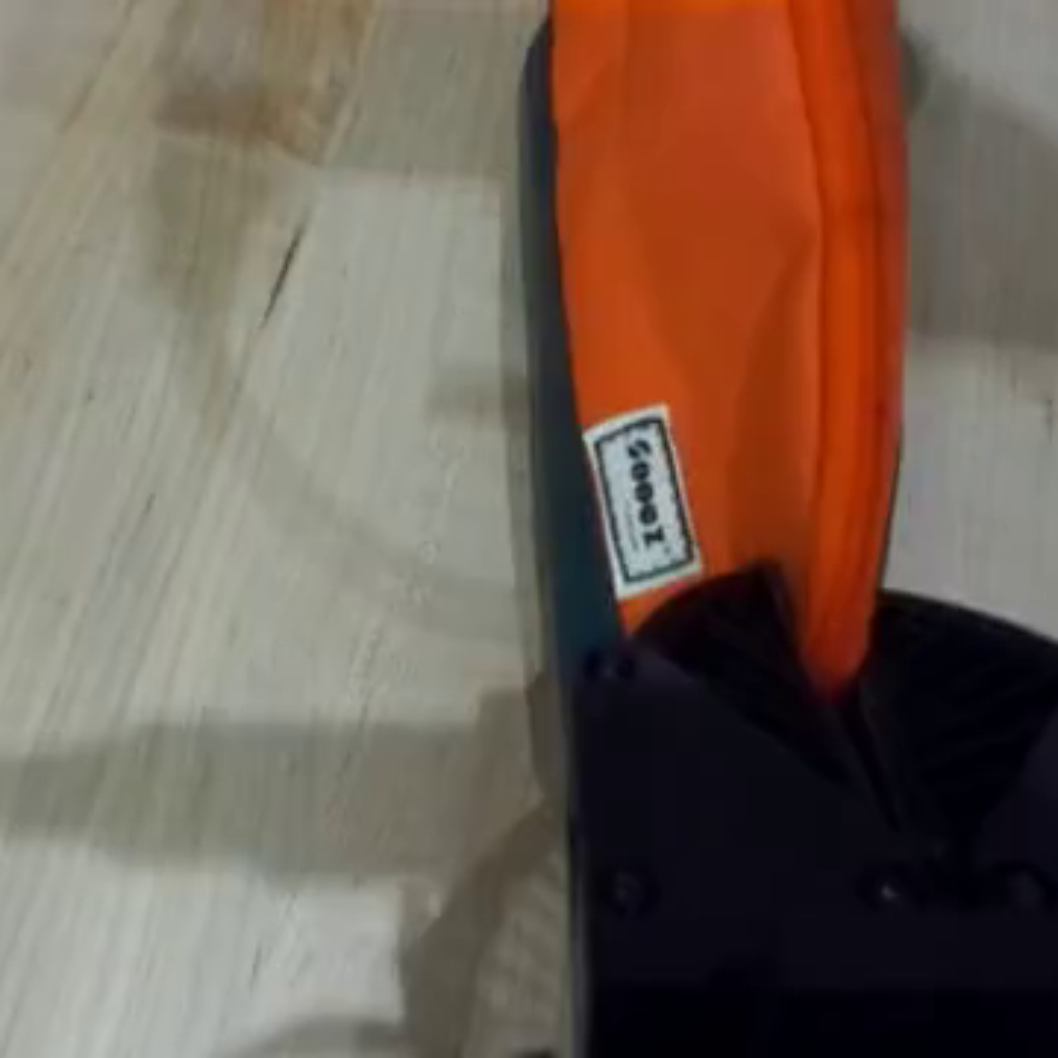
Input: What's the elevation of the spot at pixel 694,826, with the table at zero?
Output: Roughly 15.0 cm
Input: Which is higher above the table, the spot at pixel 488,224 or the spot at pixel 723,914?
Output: The spot at pixel 723,914
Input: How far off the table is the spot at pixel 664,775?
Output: Roughly 14.4 cm
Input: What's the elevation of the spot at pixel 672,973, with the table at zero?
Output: Roughly 16.2 cm
